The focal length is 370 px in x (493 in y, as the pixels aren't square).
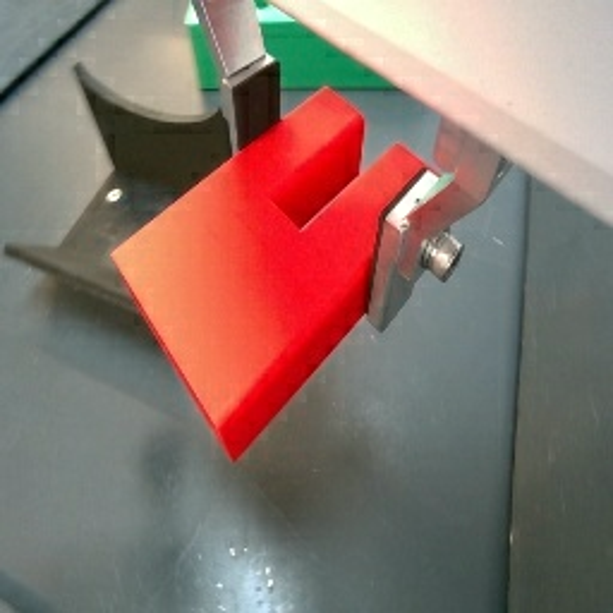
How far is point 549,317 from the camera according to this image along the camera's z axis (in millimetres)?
223

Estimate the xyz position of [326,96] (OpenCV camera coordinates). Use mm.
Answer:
(12, -69, 164)

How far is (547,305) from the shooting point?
228 mm

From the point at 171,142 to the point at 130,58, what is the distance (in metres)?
0.198

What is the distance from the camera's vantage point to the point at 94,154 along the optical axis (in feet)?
1.101

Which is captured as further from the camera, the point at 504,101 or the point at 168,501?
the point at 168,501

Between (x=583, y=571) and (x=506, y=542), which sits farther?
(x=506, y=542)

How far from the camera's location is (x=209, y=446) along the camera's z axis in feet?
0.710

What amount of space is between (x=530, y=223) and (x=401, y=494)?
181 millimetres

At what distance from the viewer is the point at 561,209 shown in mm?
255

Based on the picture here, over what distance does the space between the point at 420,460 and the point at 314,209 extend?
0.405ft

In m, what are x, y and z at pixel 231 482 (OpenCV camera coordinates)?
(-0.038, 0.074, 0.207)

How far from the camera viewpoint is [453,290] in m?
0.258

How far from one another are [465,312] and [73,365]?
0.261m

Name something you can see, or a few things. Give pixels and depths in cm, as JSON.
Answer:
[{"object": "block", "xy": [252, 300], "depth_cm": 12.0}, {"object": "fixture", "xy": [149, 149], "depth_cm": 28.2}]

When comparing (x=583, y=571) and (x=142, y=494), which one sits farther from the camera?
(x=142, y=494)

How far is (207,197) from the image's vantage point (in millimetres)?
139

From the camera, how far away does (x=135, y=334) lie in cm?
25.1
